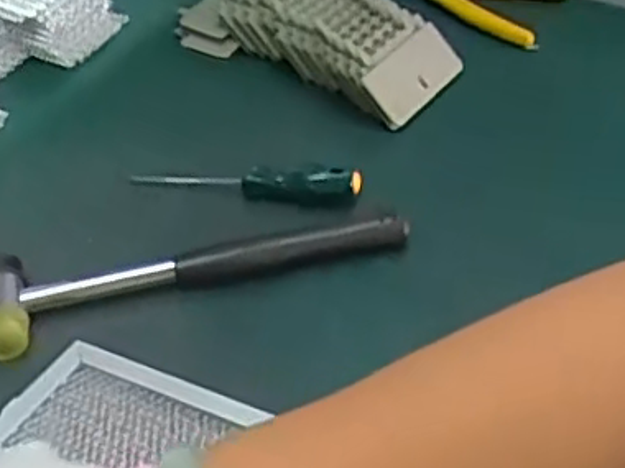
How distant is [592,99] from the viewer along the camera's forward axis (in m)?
0.640

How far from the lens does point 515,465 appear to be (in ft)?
0.965

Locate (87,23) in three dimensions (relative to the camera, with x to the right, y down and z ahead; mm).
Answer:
(-170, -159, 689)

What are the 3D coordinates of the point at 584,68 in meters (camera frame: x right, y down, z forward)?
(0.190, -0.117, 0.668)

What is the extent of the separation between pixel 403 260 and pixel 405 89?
13.5 centimetres

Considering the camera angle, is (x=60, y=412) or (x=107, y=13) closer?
(x=60, y=412)

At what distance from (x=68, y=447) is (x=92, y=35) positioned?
362 millimetres

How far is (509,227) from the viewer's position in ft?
1.932

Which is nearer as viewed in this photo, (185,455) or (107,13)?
(185,455)

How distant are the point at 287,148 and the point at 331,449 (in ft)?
0.981

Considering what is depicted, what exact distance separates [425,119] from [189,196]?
166 millimetres

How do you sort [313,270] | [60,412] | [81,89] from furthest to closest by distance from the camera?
[81,89] > [313,270] > [60,412]

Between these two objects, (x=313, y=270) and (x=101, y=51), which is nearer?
(x=313, y=270)

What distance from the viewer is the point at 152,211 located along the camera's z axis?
58.5cm

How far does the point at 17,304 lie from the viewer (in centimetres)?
48.9

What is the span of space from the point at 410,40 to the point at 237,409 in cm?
30.3

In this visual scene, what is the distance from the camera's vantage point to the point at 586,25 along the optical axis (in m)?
0.713

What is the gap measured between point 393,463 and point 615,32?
1.672 ft

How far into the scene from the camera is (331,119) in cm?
61.7

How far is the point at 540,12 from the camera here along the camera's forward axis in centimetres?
70.7

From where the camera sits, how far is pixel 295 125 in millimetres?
610

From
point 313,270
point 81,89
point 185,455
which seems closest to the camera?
point 185,455

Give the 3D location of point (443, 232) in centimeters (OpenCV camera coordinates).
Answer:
(7.6, -0.2, 55.7)
